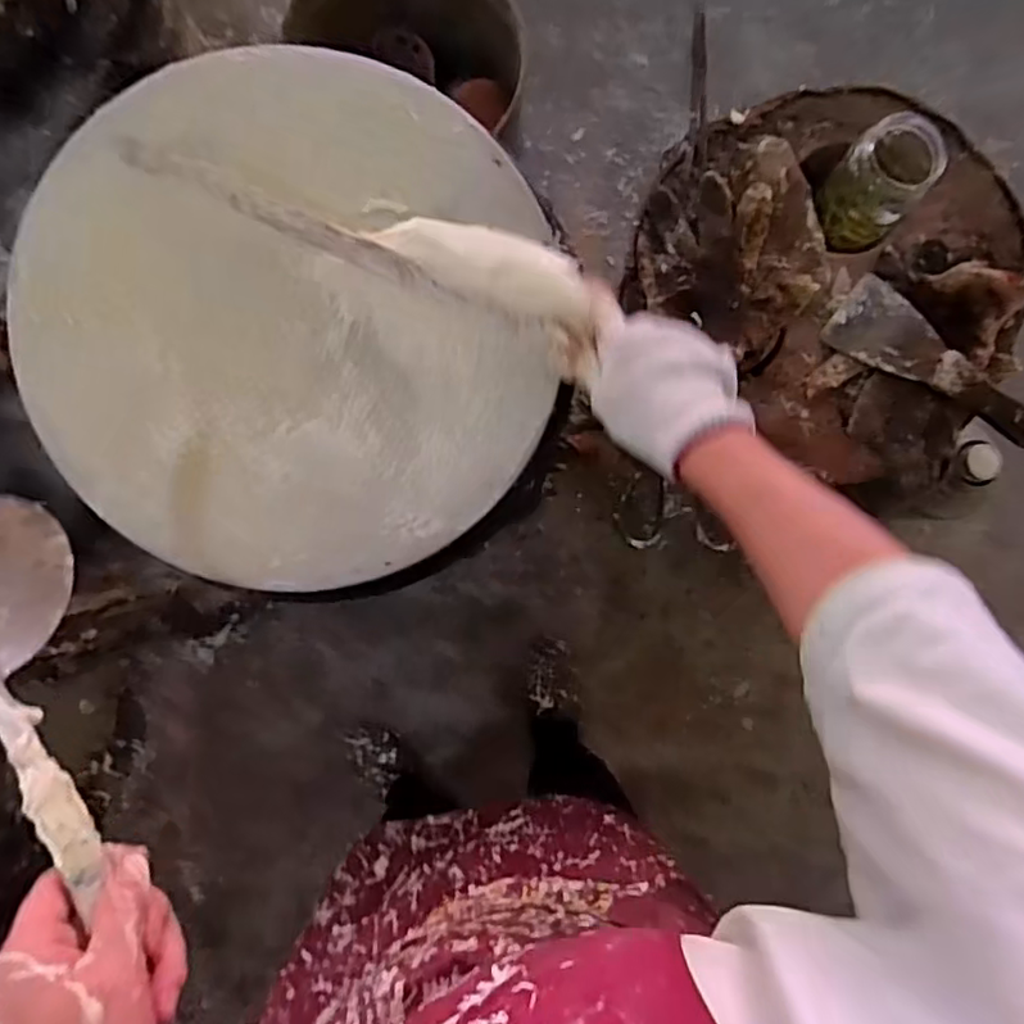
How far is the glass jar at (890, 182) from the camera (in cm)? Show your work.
Endpoints: (933, 123), (825, 241)
Actual size ≈ 14.9 cm
Apparent size = √((933 - 825)² + (241 - 123)²) = 160 px
Focal length ≈ 720 px
Distance from the camera = focal length · actual size / apparent size = 720 · 14.9 / 160 = 67.0 cm
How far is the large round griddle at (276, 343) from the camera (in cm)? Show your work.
Endpoints: (10, 339), (546, 339)
Actual size ≈ 38.8 cm
Apparent size = 546 - 10 = 536 px
Distance from the camera = focal length · actual size / apparent size = 720 · 38.8 / 536 = 52.1 cm
